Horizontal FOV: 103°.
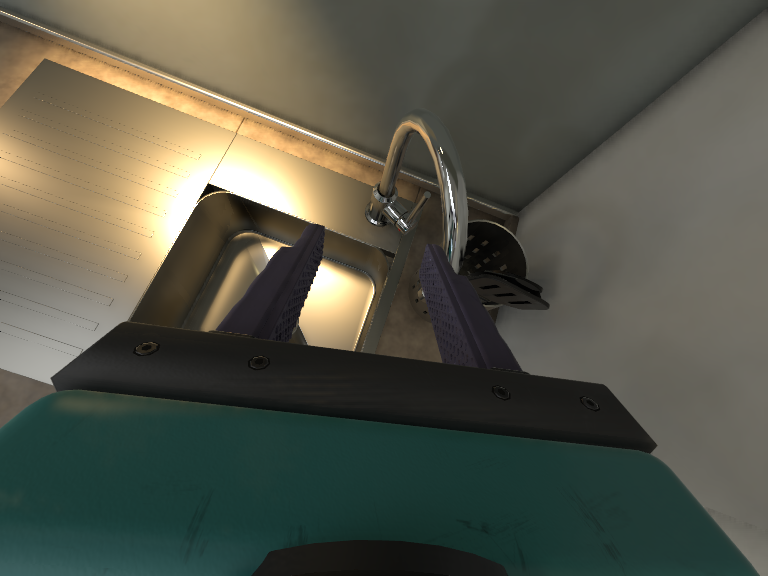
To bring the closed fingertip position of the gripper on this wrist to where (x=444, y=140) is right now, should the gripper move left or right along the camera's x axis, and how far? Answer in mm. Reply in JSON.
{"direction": "right", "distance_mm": 61}

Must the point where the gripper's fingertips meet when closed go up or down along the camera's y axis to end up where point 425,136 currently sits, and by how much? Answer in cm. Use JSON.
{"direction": "up", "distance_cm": 11.7}

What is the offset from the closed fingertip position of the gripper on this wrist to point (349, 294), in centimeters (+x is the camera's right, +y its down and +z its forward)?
(-7.1, 3.9, 48.4)

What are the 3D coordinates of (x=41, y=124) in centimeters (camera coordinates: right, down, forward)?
(-57.7, -27.5, 51.8)

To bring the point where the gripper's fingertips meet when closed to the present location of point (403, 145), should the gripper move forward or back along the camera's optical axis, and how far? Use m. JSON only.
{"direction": "forward", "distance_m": 0.172}

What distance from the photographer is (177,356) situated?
6.7 centimetres

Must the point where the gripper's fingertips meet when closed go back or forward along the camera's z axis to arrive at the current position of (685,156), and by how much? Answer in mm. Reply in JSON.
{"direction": "forward", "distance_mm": 76}

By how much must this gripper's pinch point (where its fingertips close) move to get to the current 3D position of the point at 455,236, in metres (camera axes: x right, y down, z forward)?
(0.072, -0.022, 0.075)

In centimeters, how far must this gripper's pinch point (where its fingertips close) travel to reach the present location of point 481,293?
18.9

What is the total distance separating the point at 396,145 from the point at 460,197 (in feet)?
0.515

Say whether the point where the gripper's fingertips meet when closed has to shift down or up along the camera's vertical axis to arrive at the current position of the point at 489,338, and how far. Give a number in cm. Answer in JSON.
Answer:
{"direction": "down", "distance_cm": 4.4}

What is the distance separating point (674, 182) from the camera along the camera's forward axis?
284 millimetres

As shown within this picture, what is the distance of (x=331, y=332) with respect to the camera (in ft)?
2.180

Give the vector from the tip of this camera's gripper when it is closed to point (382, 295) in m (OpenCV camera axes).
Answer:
(0.004, 0.038, 0.333)

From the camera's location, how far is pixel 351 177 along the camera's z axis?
589 millimetres

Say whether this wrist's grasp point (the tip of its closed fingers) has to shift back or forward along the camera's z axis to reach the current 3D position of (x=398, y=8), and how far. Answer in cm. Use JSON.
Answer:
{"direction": "forward", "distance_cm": 13.8}

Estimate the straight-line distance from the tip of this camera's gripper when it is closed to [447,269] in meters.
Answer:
0.058

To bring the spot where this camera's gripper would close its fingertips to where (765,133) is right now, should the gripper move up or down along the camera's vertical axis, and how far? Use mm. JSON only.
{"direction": "up", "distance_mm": 88}
